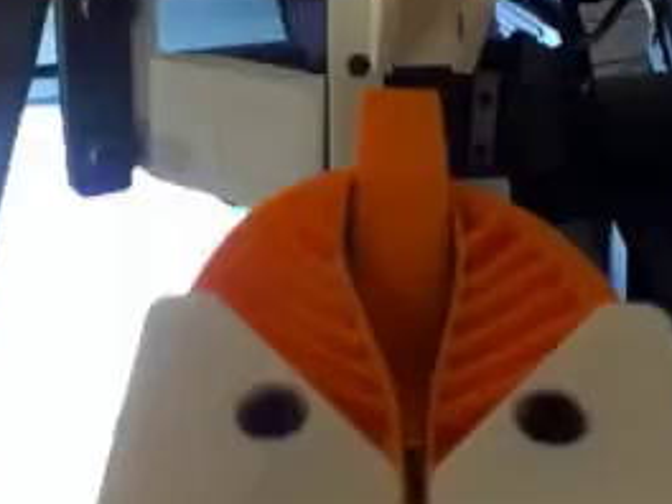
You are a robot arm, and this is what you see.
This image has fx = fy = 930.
Comparing the wedge seen at [406, 263] and the spot at pixel [558, 120], the smaller distance from the camera belongs to the wedge seen at [406, 263].
Of the spot at pixel [260, 294] and the spot at pixel [278, 31], the lower depth value goes to the spot at pixel [260, 294].
The spot at pixel [240, 34] is at a depth of 3.67 meters.
Of the spot at pixel [380, 281] and the spot at pixel [138, 258], the shallower in depth is the spot at pixel [380, 281].
Measured point to point, the wedge seen at [406, 263] and the spot at pixel [278, 31] are 3.61 meters apart.
The estimated depth of the spot at pixel [31, 11] from the camera is 3.63 meters.
